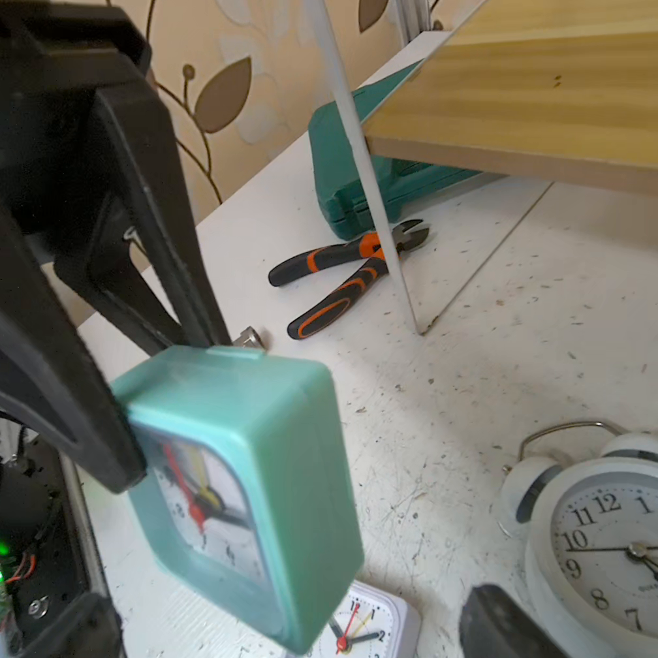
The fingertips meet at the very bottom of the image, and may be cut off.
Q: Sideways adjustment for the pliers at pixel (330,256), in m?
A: 0.042 m to the right.
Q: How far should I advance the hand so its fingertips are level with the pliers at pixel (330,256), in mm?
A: ~353 mm.
